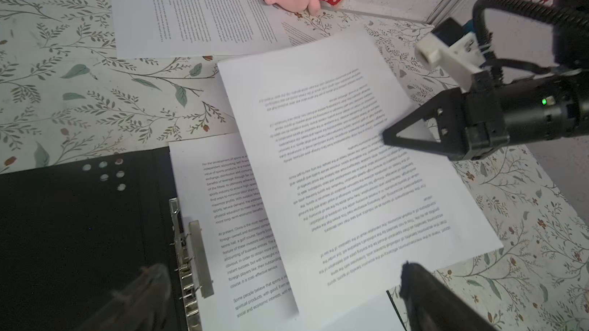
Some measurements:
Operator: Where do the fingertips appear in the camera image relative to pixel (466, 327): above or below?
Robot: Above.
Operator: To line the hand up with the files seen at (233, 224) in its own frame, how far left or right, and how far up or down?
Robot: 0.06 meters to the left, 0.12 meters down.
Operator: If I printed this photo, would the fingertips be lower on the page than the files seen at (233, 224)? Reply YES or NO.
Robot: YES.
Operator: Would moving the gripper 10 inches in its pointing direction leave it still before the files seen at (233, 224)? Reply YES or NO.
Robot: NO.
